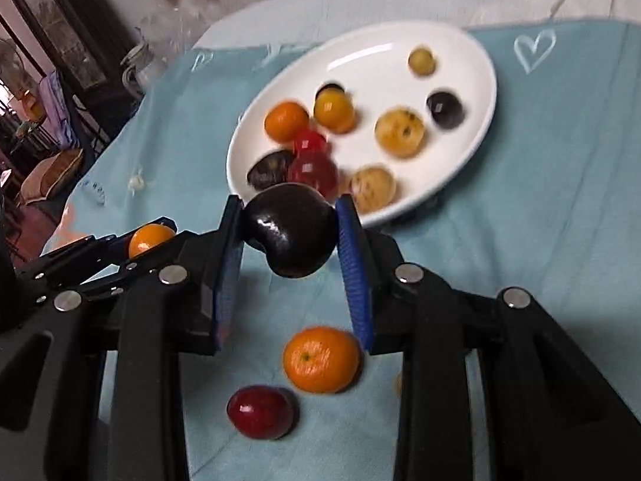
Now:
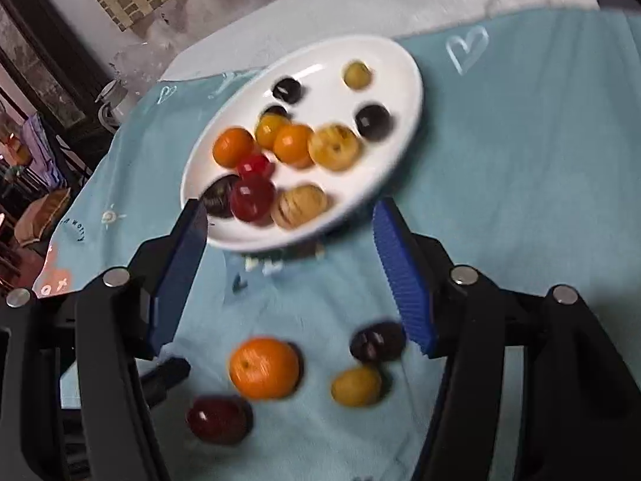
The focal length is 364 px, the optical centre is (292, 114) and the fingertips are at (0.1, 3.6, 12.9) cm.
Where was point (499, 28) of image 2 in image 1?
[567, 33]
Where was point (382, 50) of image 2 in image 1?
[451, 39]
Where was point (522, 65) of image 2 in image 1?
[591, 72]
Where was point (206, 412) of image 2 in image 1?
[248, 404]
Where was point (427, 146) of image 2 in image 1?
[498, 140]
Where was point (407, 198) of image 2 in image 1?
[477, 191]
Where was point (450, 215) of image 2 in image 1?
[523, 210]
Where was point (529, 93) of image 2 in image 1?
[599, 100]
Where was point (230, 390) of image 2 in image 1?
[279, 381]
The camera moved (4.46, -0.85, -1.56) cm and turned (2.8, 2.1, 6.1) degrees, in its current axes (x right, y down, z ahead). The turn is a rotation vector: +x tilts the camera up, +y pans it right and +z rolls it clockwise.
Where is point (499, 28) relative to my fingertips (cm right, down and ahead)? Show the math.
In image 1: (567, 33)
Lens distortion: too large to triangulate
Estimated depth: about 27.9 cm
Right of the camera: about 18.4 cm
Down from the camera: about -7.7 cm
From the fingertips = (right, down, depth) - fingertips = (18.4, -7.7, 27.9) - (0.1, 3.6, 12.9) = (18.3, -11.3, 15.0) cm
Between the fingers? no
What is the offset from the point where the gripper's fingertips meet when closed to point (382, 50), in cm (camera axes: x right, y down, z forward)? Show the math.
In image 1: (451, 39)
Lens distortion: too large to triangulate
Estimated depth: about 34.7 cm
Right of the camera: about 8.8 cm
Down from the camera: about -6.3 cm
From the fingertips = (right, down, depth) - fingertips = (8.8, -6.3, 34.7) - (0.1, 3.6, 12.9) = (8.7, -9.9, 21.8) cm
Between the fingers? no
